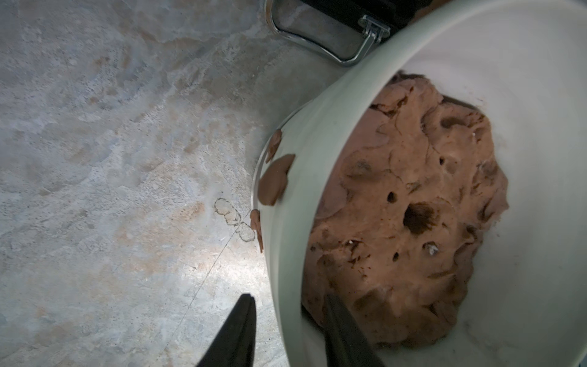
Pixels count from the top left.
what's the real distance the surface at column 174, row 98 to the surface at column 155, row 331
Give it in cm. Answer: Roughly 24.0 cm.
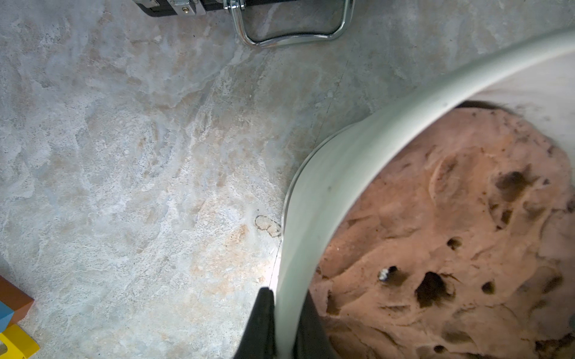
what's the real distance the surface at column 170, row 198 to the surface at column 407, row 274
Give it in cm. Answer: Roughly 24.1 cm.
